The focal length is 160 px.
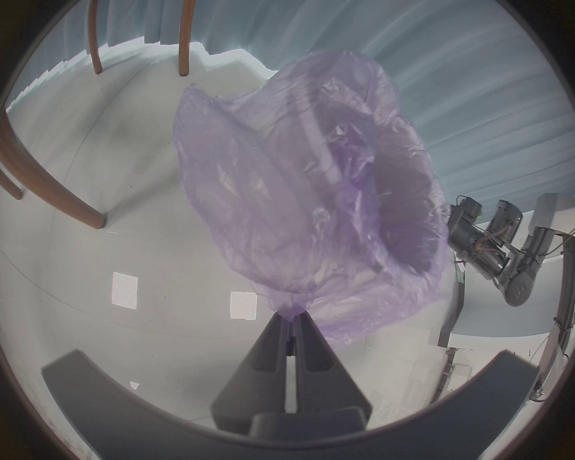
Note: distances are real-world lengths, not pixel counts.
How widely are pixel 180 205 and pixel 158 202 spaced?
4.0cm

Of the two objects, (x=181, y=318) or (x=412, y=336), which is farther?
(x=412, y=336)

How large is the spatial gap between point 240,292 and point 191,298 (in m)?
0.083

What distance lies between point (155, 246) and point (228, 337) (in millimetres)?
196

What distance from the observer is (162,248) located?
20.8 centimetres

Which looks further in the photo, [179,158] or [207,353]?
[179,158]

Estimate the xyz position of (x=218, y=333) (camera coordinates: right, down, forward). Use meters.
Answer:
(-0.116, 0.174, 0.221)

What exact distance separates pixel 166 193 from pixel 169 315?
0.205 metres

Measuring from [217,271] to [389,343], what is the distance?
25.24 inches

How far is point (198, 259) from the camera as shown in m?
0.233

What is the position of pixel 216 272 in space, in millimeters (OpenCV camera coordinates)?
(-119, 70, 242)

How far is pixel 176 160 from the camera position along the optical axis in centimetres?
23.9

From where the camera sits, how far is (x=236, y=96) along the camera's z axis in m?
0.290

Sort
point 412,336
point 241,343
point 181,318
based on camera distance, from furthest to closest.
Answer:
point 412,336
point 241,343
point 181,318

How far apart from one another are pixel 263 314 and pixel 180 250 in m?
0.183

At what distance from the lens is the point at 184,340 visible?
0.192 m

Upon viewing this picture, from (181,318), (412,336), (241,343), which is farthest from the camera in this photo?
(412,336)

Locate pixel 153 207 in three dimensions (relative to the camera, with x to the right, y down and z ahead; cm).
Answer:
(-22.6, -3.9, 20.9)

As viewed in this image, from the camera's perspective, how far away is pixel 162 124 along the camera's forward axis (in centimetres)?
22.6

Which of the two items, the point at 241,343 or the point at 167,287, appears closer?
the point at 167,287

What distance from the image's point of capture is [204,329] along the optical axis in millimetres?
212

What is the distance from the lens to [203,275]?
0.231 meters

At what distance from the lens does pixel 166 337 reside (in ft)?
0.589
